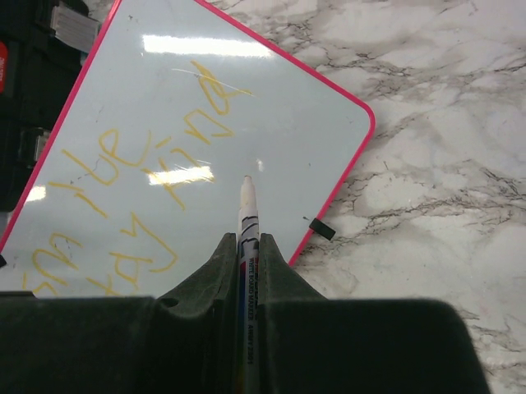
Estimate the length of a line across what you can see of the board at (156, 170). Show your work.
Actual size ≈ 29.8 cm
Endpoints: (57, 123), (304, 242)
Size in pixels = √((304 − 57)² + (242 − 123)²) = 274 px
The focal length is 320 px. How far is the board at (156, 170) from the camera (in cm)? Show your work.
Distance = focal length × actual size ÷ size in pixels = 320 × 29.8 ÷ 274 = 34.8 cm
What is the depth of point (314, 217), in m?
0.373
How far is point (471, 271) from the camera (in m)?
0.335
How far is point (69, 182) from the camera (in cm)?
34.8
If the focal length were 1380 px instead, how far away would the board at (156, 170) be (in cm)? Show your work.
Distance = focal length × actual size ÷ size in pixels = 1380 × 29.8 ÷ 274 = 150.1 cm
